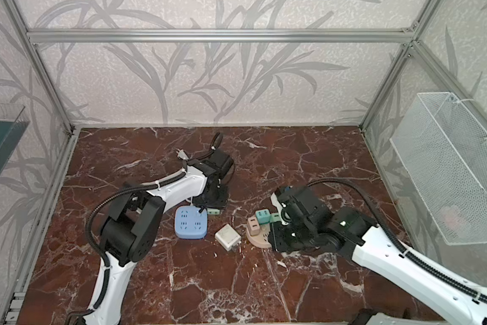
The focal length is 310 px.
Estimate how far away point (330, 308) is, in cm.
81.3
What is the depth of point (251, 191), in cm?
104.9
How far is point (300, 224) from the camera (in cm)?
64.2
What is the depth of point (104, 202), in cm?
52.0
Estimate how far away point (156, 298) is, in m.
0.83
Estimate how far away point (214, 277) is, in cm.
86.7
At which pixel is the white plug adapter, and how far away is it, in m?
(227, 235), 0.915 m
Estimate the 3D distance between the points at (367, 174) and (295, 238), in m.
0.60
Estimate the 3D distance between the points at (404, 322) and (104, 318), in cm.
57.6
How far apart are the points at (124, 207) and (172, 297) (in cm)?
39.2
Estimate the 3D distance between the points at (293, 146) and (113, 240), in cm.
82.2
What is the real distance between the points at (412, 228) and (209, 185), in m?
0.73
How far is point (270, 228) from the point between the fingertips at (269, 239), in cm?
10.5
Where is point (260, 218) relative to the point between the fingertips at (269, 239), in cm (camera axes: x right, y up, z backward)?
-0.2, 2.9, -12.0
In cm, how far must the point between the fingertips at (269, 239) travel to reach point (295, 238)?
14.4
